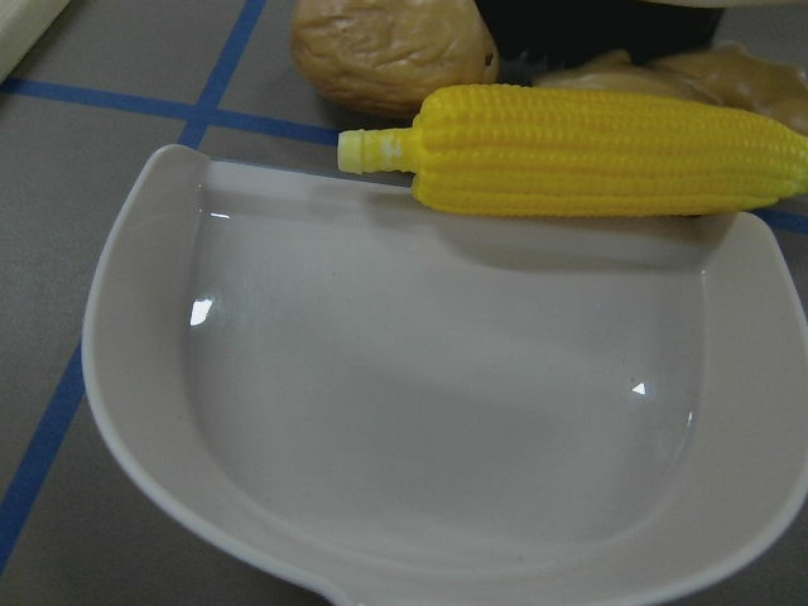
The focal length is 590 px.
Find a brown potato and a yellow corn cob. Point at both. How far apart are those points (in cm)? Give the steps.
Brown potato: at (374, 56), depth ≈ 23.3 cm
Yellow corn cob: at (486, 148), depth ≈ 20.3 cm
Gap across the image ≈ 6.0 cm
Depth gap = 23.3 - 20.3 = 3.0 cm
Distance = √(gap across the image² + depth gap²) = √(6.0² + 3.0²) = 6.7 cm
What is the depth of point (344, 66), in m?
0.237
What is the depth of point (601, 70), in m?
0.246
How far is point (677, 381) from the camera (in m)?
0.218
